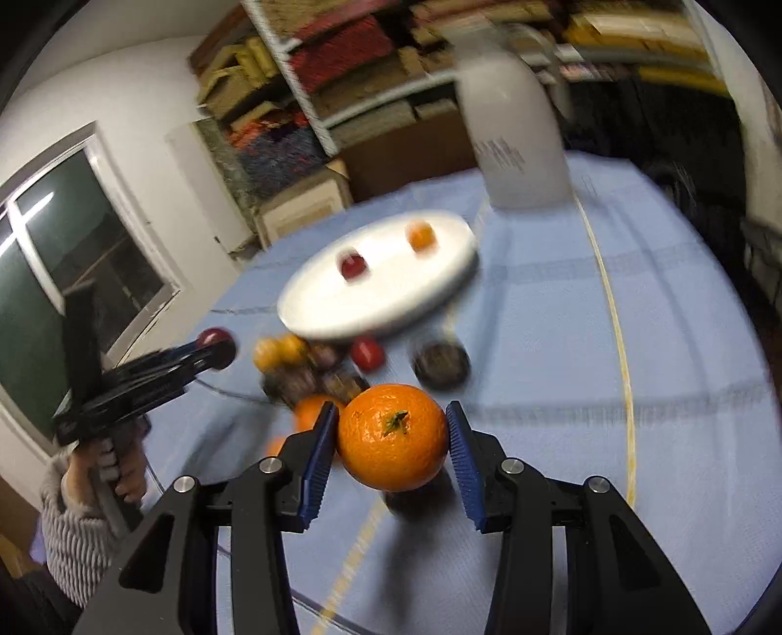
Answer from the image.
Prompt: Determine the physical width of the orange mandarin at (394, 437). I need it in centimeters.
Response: Somewhere near 4.1 cm.

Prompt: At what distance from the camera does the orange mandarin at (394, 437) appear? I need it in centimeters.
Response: 9.9 cm.

